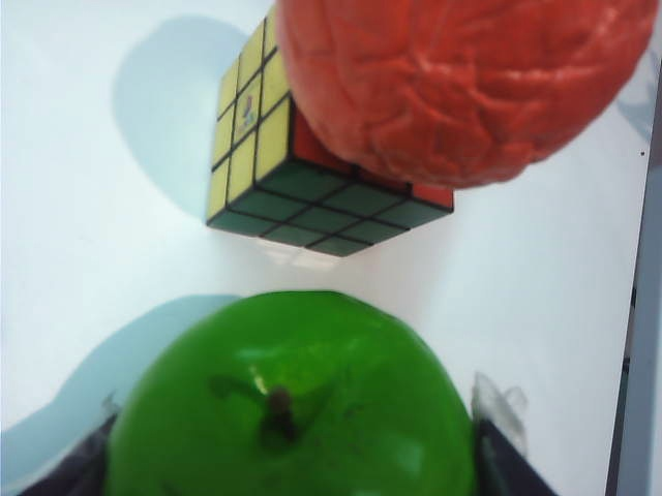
> Which vertical adjustment, up or down in the camera picture, aims the jaws straight at the red fruit?
up
> Operator question: how far should I jog the arm left/right and up/down to center on the cube? (Unit: centimetres) Digits only. Count right and down as positive.
-0.7, -3.3
> Do you know how far the fingertips are from the apple? (Unit: centimetres) Digits only.
1.1
> How far do I need to slide sideways to line up with the red fruit? (Unit: centimetres) Digits only. Use signs: + is right.
2.7
> Tool tip moves 3cm along its heading. Still short of the red fruit afterwards? Answer yes or no.
no
> Tell me whether the jaws would still fall short of the cube once pushed 12cm along their axis. Answer yes or no.
no
